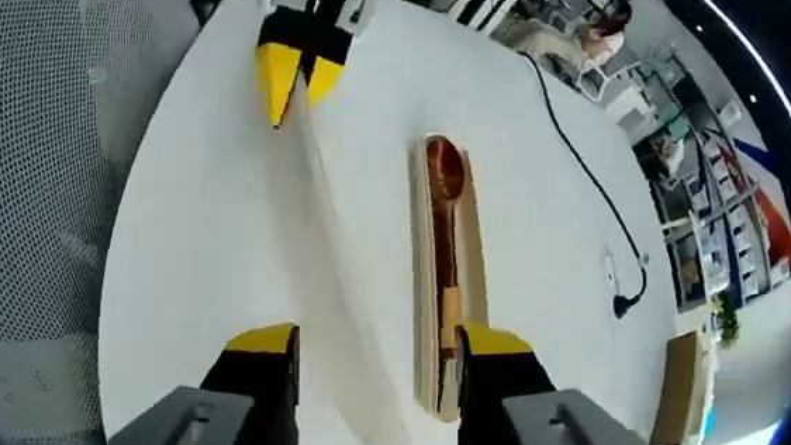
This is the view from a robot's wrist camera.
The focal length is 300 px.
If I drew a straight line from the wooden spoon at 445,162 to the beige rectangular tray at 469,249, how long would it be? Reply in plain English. I'd say 78 mm.
